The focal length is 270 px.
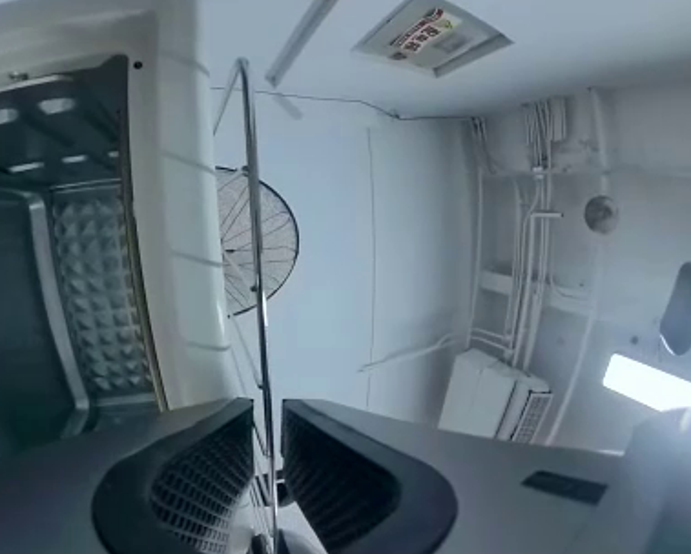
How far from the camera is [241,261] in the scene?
1046 millimetres

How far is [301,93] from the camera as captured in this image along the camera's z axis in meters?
1.342

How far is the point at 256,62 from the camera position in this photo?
1.029m

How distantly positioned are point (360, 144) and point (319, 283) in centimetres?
90.1

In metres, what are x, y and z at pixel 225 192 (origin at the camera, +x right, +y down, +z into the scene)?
(-0.453, -0.330, 0.957)

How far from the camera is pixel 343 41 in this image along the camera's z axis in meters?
0.899

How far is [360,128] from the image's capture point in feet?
5.326

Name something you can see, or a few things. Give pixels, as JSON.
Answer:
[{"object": "thin wire rack", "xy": [247, 214]}]

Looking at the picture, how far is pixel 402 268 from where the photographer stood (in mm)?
1986

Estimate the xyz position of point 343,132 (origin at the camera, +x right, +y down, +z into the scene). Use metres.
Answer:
(0.020, -0.875, 1.568)

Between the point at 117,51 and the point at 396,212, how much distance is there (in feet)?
6.244

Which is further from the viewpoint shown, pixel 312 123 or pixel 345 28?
pixel 312 123

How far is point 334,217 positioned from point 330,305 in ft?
1.781

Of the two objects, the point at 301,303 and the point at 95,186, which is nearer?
the point at 95,186

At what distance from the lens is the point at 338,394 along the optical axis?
1.929 meters

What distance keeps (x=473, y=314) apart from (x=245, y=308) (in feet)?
6.423

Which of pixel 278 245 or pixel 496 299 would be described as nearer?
pixel 278 245

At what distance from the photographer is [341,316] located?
1.803 m
